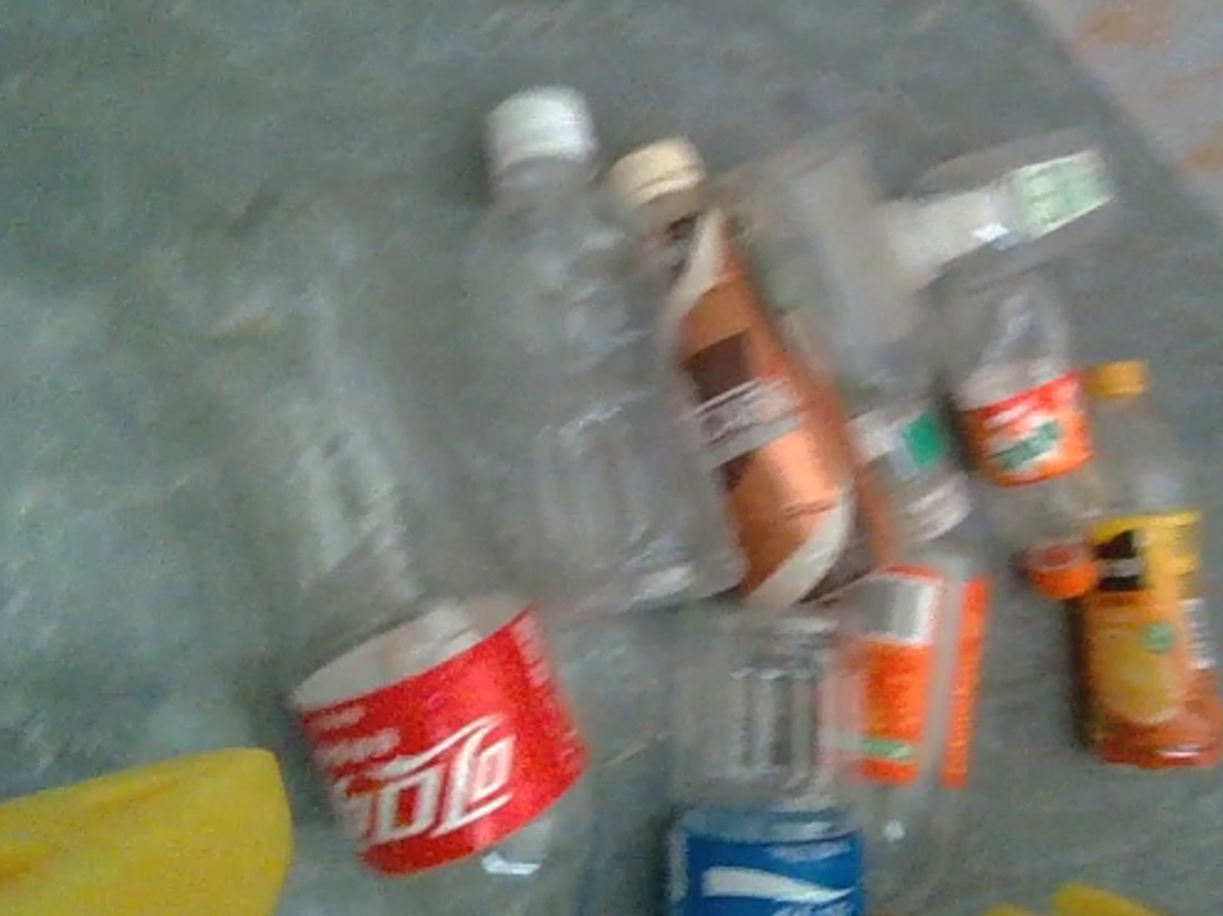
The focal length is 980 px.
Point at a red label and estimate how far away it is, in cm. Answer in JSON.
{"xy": [444, 758], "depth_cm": 22.5}
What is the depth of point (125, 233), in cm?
24.9
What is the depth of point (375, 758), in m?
0.22
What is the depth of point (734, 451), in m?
0.32
